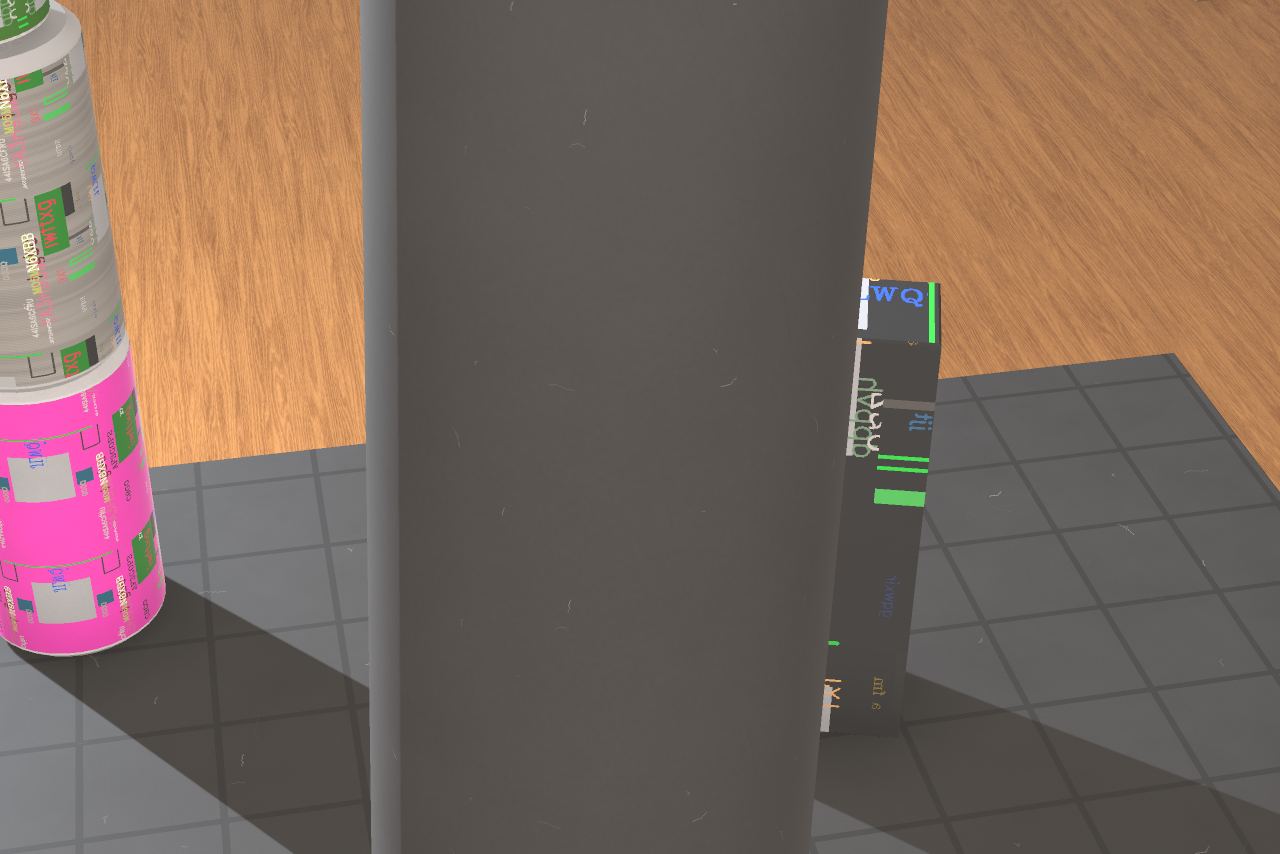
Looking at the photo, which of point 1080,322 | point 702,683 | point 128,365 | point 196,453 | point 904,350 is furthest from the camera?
point 1080,322

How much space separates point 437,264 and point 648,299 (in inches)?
1.08

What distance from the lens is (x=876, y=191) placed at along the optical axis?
2.670 metres

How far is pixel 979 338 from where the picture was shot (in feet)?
7.858

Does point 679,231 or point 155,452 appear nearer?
point 679,231

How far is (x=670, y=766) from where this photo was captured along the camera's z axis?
290 millimetres

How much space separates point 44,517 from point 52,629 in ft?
0.171

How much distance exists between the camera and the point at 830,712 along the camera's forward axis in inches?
30.26

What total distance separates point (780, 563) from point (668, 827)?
41 mm

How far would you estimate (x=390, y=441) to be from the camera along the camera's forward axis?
0.286 m

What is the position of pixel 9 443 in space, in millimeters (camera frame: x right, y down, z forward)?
(-218, 6, 742)

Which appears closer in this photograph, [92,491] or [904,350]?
[904,350]

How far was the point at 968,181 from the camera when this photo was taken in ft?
8.839

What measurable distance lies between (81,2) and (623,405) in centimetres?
301.3

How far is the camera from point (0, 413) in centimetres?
73.5

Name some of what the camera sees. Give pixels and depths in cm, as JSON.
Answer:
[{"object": "can", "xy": [77, 515], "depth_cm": 76.5}]

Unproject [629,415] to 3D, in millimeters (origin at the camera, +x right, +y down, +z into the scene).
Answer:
(-1, -1, 266)

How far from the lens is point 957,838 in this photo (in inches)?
28.85
